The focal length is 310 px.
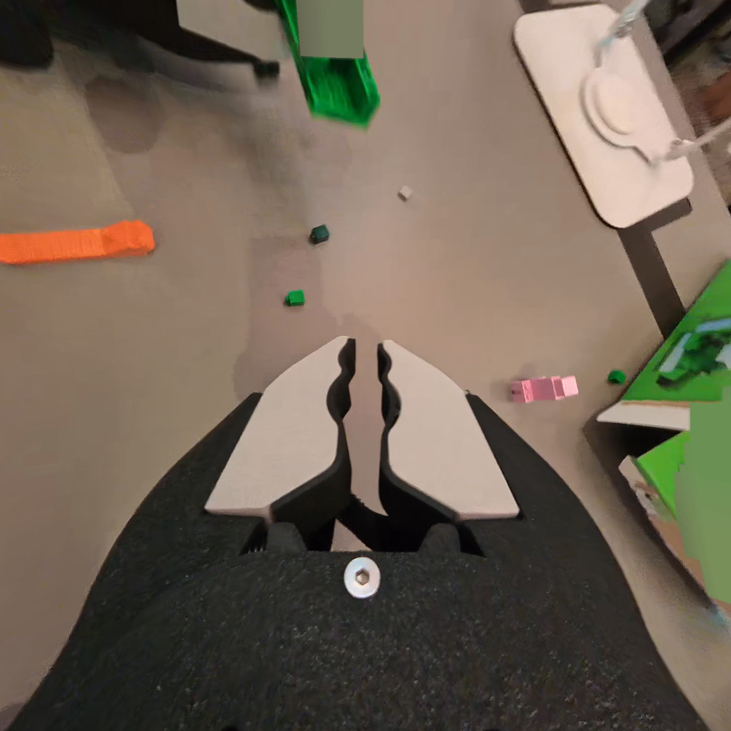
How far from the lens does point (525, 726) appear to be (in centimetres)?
3.6

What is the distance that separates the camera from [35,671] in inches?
5.84

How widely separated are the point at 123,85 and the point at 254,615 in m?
0.290

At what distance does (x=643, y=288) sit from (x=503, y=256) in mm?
167

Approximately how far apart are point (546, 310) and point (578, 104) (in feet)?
0.723

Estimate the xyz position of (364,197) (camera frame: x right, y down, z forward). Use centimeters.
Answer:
(-0.1, -12.7, 23.1)

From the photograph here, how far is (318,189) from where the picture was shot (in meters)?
0.221

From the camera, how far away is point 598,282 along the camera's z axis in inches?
11.39

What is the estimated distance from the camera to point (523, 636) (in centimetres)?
4.3

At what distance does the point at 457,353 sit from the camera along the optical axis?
23.7 cm

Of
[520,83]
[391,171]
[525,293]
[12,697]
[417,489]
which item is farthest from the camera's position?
[520,83]

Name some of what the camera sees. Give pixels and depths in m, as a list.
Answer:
- table [158,356]: 0.180 m
- white board [601,118]: 0.304 m
- green set box [680,356]: 0.269 m

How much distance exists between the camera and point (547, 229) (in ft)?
0.915

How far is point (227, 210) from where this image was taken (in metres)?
0.201

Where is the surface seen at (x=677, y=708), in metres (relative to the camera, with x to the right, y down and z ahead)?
(0.041, 0.046, 0.041)

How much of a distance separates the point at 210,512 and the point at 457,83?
0.363 meters

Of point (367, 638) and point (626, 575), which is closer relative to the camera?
point (367, 638)

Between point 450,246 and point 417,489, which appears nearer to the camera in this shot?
point 417,489
